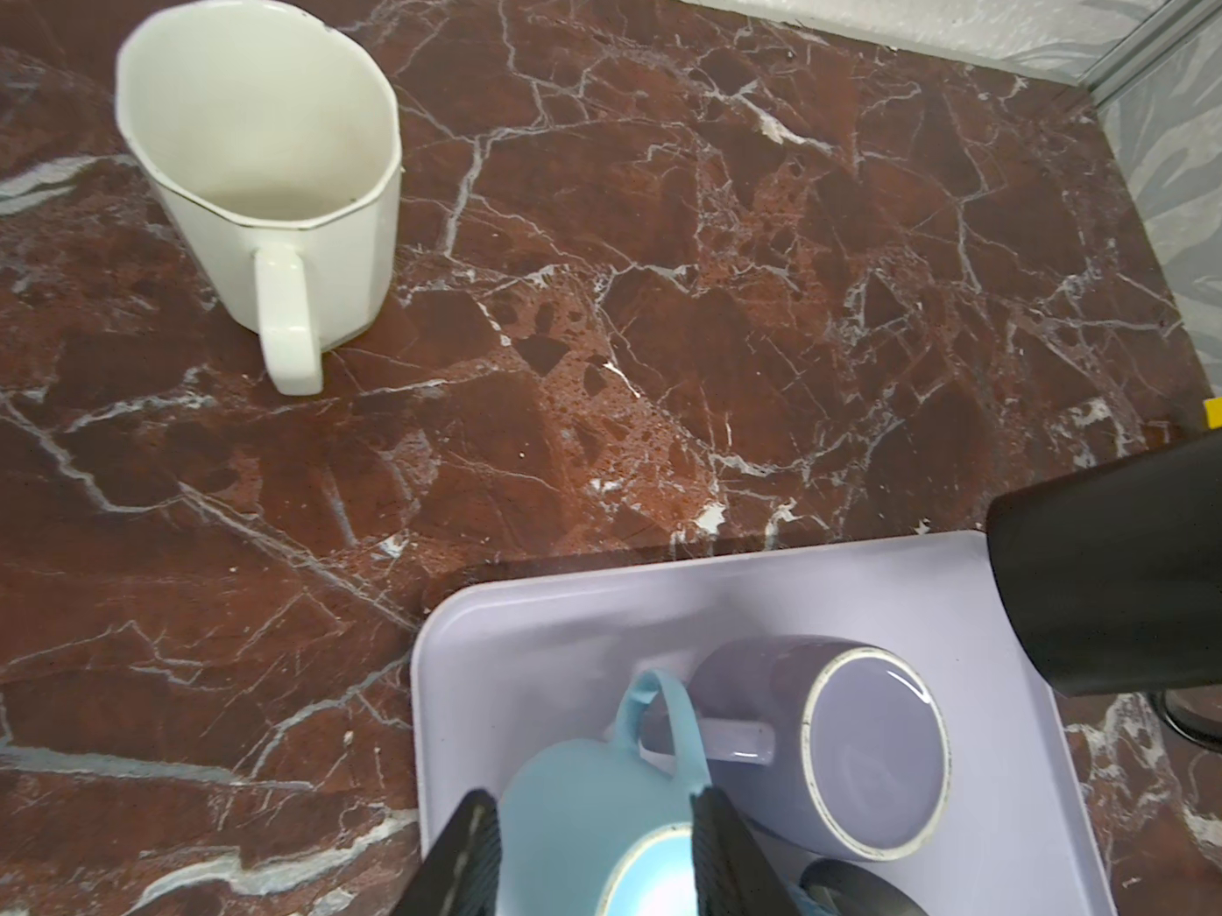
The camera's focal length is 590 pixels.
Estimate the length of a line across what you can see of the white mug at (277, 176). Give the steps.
Actual size ≈ 8.5 cm
Endpoints: (182, 236), (396, 103)
Apparent size = √((396 - 182)² + (236 - 103)²) = 252 px
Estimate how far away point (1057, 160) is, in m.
0.562
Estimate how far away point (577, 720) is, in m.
0.283
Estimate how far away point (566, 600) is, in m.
0.295
